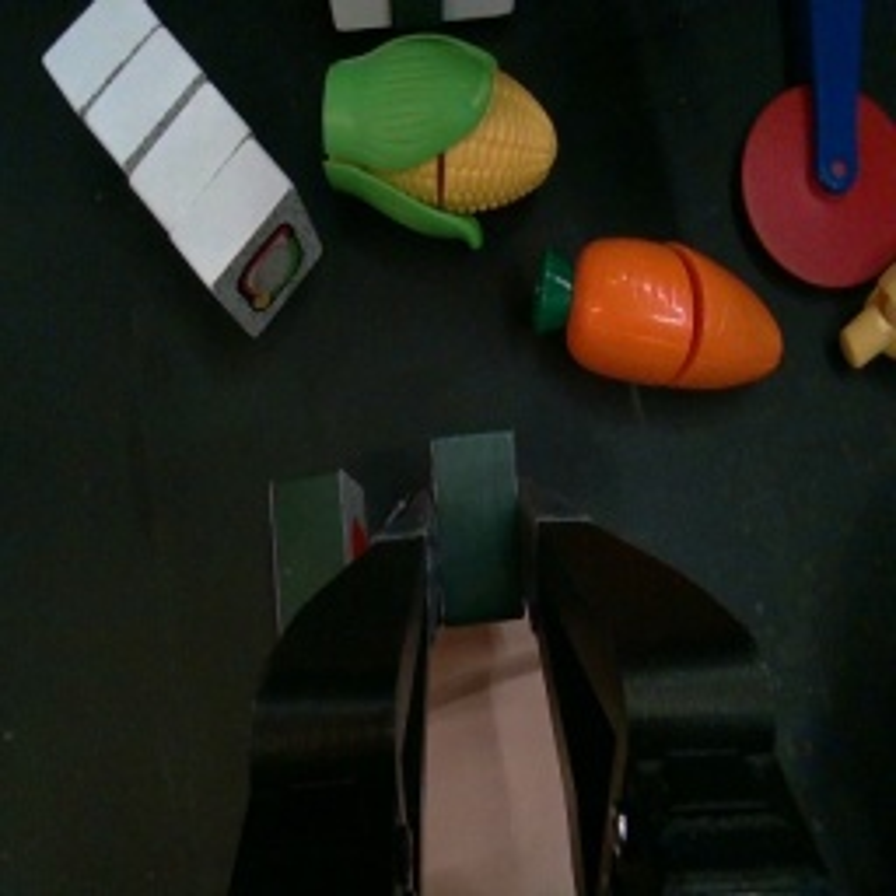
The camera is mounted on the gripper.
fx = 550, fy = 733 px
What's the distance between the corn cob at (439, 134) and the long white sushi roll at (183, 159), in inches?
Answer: 3.1 inches or so.
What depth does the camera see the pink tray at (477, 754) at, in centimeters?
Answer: Looks like 17.7 centimeters.
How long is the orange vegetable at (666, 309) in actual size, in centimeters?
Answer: Looks like 6.7 centimeters.
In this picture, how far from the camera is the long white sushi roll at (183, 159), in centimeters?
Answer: 17.0 centimeters.
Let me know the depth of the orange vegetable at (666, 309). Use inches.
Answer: Around 6.7 inches.
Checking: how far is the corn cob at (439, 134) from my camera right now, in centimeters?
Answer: 17.3 centimeters, roughly.
